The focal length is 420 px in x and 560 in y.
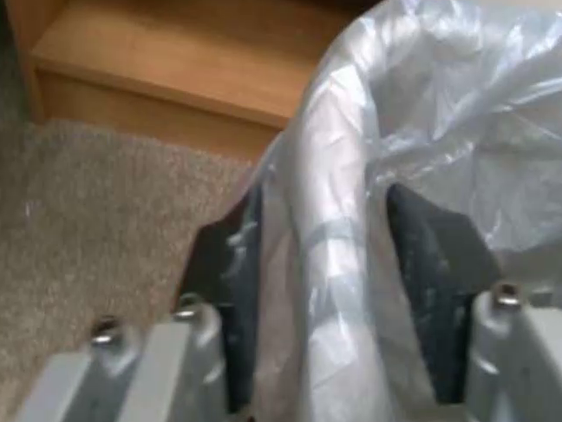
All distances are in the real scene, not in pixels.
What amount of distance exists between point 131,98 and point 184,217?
11.0 cm

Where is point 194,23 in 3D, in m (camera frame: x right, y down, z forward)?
(-0.099, -0.162, 0.483)

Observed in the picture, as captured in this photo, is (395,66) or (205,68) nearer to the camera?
(395,66)

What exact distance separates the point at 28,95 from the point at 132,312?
0.21 metres

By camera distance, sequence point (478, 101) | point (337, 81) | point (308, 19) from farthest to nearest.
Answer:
point (308, 19) → point (478, 101) → point (337, 81)

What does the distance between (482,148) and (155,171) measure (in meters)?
0.35

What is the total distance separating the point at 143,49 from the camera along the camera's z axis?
44.4 centimetres

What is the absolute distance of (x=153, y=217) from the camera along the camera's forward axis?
416mm

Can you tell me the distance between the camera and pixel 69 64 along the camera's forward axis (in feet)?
1.36

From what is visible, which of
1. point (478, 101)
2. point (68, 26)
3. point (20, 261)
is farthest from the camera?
point (68, 26)

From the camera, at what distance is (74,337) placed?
0.35 meters

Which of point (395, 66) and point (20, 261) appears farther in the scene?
point (20, 261)

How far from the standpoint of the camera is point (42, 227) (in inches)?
15.31

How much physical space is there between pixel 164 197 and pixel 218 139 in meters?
0.07

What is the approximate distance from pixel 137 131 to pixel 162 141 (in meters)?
0.03

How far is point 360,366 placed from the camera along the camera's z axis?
3.58 inches

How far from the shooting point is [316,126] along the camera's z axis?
121 millimetres

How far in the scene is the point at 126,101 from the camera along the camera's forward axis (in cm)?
43.9

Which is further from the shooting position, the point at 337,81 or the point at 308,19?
the point at 308,19

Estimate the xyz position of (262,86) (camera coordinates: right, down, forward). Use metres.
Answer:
(-0.019, -0.100, 0.450)

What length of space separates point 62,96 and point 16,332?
0.623 feet

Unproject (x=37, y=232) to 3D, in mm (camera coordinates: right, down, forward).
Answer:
(-220, 14, 386)

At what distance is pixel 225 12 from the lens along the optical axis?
50.6cm
